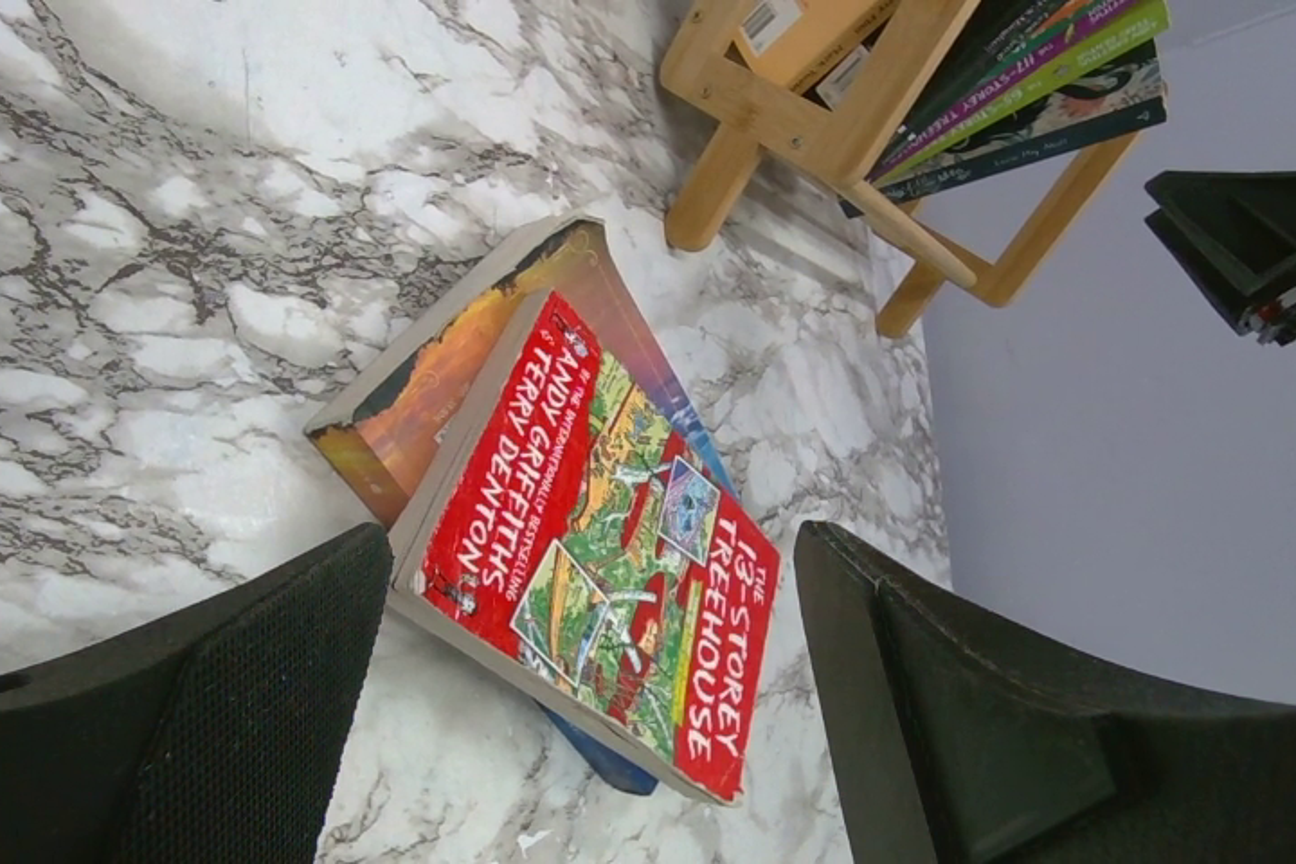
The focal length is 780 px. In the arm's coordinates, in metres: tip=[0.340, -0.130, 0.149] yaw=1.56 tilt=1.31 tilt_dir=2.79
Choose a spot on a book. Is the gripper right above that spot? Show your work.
Book: at (585, 567)
Going straight down, the gripper lands at: (235, 581)
Error right in the picture ~ 0.108 m
Error up in the picture ~ 0.010 m
Picture right, in the arm's axes = (cos(yaw), sin(yaw)) = (cos(1.56), sin(1.56)) = (0.011, 1.000)
Picture up, in the arm's axes = (-sin(yaw), cos(yaw)) = (-1.000, 0.011)
Move = error right * picture right + error up * picture up = 0.108 * (0.011, 1.000) + 0.010 * (-1.000, 0.011) = (-0.009, 0.108) m
New position = tip + move = (0.340, -0.130) + (-0.009, 0.108) = (0.331, -0.022) m
Length of the move = sqrt((-0.009)**2 + 0.108**2) = 0.108 m
Lined up (within 0.02 m)? 0.108 >= 0.02, so no
